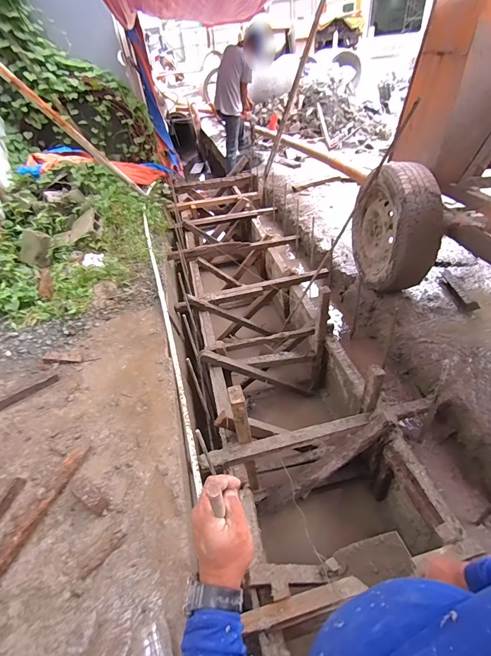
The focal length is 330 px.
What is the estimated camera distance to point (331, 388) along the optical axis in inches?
70.42

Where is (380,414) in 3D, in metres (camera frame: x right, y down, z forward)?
(0.480, 0.309, 1.179)

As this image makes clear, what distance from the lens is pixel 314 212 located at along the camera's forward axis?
8.198 feet

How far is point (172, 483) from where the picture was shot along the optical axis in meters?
1.007

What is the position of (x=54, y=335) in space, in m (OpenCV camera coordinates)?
(-0.905, 0.035, 1.566)

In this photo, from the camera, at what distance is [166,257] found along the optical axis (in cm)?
215.0

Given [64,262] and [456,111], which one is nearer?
[456,111]

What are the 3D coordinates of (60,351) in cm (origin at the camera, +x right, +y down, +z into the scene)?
(-82.9, 10.7, 148.7)

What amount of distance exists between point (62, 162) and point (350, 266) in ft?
6.698

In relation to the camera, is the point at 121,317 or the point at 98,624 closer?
the point at 98,624

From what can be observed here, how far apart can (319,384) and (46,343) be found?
138.2 centimetres

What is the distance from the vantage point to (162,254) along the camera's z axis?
211.3 centimetres

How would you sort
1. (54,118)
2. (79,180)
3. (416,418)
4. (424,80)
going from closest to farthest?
1. (416,418)
2. (424,80)
3. (54,118)
4. (79,180)

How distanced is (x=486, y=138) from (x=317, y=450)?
1.440 meters

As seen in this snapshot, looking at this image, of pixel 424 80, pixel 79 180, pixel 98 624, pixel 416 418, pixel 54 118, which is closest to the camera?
pixel 98 624

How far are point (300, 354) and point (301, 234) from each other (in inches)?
39.92

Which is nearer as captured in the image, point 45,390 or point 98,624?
point 98,624

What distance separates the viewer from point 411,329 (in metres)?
1.473

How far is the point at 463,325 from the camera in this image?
57.40 inches

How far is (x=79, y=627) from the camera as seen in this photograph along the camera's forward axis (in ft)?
2.499

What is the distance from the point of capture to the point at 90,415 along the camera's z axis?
124.1 cm

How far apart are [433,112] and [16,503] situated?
7.086ft

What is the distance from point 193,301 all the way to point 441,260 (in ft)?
4.640
